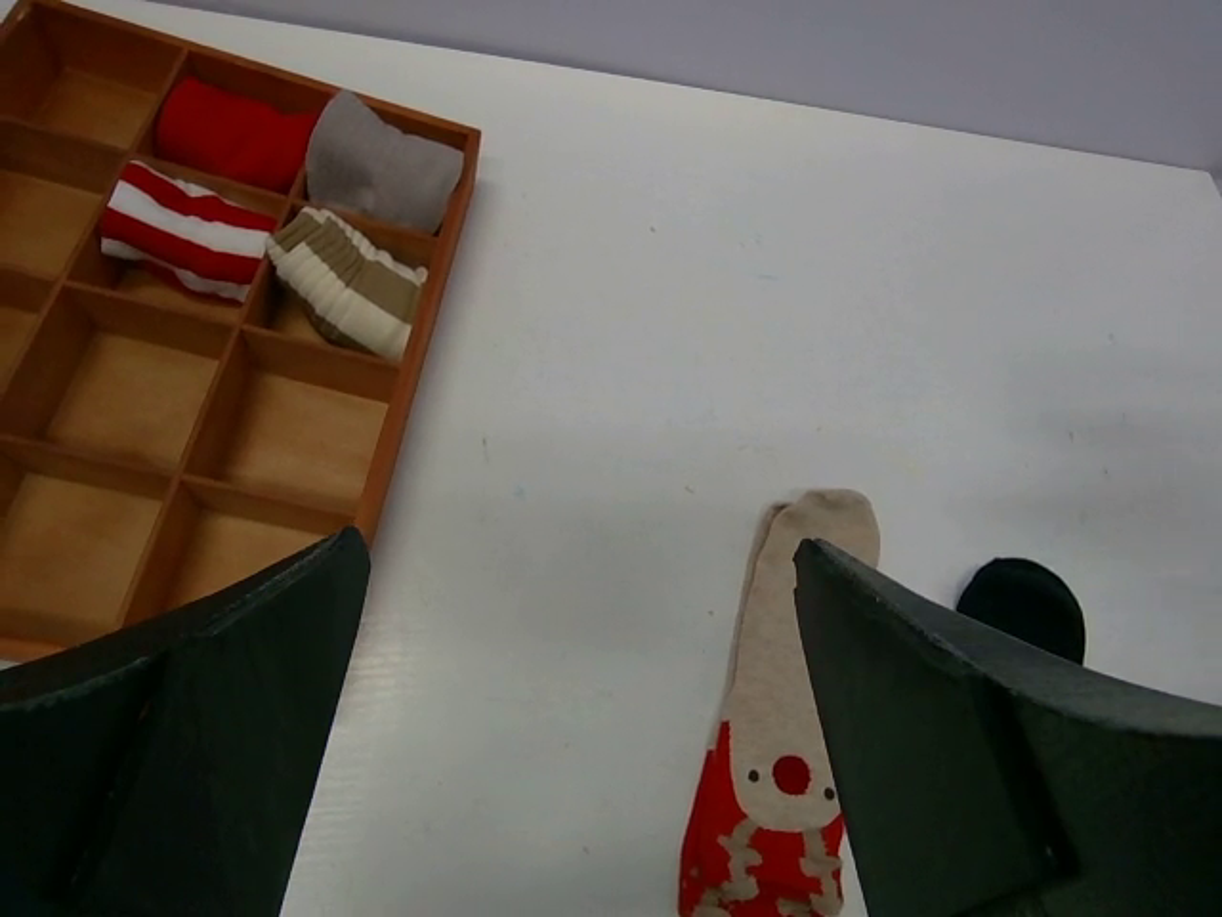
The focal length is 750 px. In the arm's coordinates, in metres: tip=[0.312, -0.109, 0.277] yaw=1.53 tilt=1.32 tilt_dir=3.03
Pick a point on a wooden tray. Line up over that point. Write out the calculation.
Wooden tray: at (249, 438)
Spot straight below the gripper: (456, 702)
Error right in the image ≈ -0.124 m
Error up in the image ≈ 0.130 m
Image right, in the arm's axes = (cos(yaw), sin(yaw)) = (cos(1.53), sin(1.53)) = (0.041, 0.999)
Image up, in the arm's axes = (-sin(yaw), cos(yaw)) = (-0.999, 0.041)
Move = error right × image right + error up × image up = -0.124 × (0.041, 0.999) + 0.130 × (-0.999, 0.041) = (-0.135, -0.119) m
Target = tip + move = (0.312, -0.109) + (-0.135, -0.119) = (0.177, -0.228) m
Length of the move = √((-0.135)² + (-0.119)²) = 0.180 m
Lined up already (within 0.02 m)? 0.180 ≥ 0.02, so no
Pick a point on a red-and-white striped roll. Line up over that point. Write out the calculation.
Red-and-white striped roll: at (188, 237)
Spot straight below the gripper: (456, 702)
Error right in the image ≈ -0.167 m
Error up in the image ≈ 0.221 m
Image right, in the arm's axes = (cos(yaw), sin(yaw)) = (cos(1.53), sin(1.53)) = (0.041, 0.999)
Image up, in the arm's axes = (-sin(yaw), cos(yaw)) = (-0.999, 0.041)
Move = error right × image right + error up × image up = -0.167 × (0.041, 0.999) + 0.221 × (-0.999, 0.041) = (-0.228, -0.158) m
Target = tip + move = (0.312, -0.109) + (-0.228, -0.158) = (0.084, -0.267) m
Length of the move = √((-0.228)² + (-0.158)²) = 0.277 m
Lined up already (within 0.02 m)? 0.277 ≥ 0.02, so no
